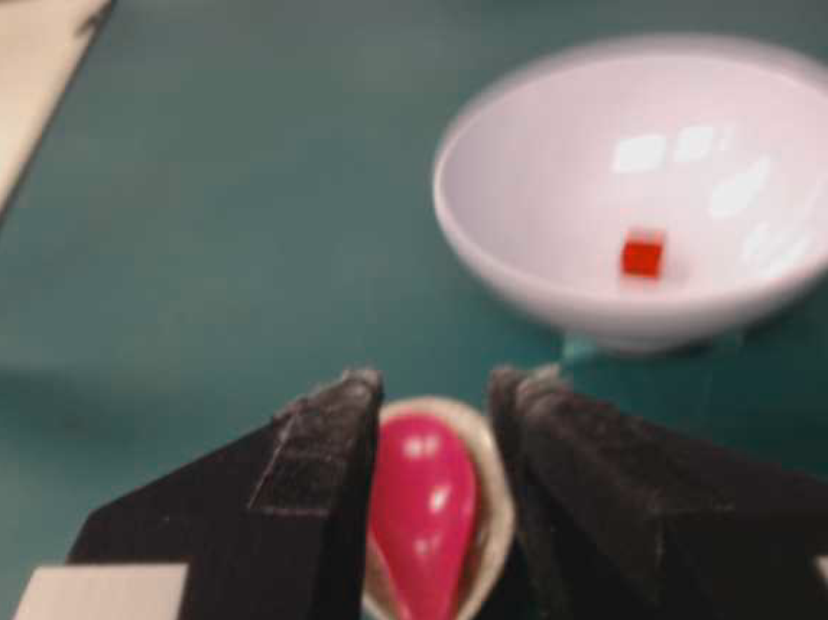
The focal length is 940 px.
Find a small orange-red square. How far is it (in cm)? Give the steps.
Location: (643, 249)
Edges: (622, 256), (661, 256)
Span in the image = 661 − 622 = 39 px
Real span ≈ 1.4 cm
Depth = focal length × real span / span in the image = 940 × 1.4 / 39 = 33.7 cm
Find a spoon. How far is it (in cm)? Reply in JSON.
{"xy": [421, 512], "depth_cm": 29.5}
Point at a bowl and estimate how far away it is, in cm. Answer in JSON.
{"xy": [685, 140], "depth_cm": 38.4}
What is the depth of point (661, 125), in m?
0.386
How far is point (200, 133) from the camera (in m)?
0.518
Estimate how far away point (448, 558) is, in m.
0.281
